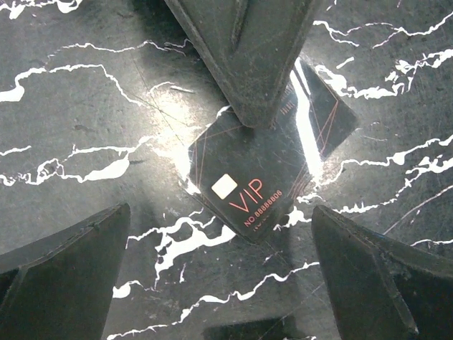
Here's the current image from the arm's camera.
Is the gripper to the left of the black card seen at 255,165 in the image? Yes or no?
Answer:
Yes
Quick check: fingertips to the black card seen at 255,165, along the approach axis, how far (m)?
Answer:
~0.024 metres
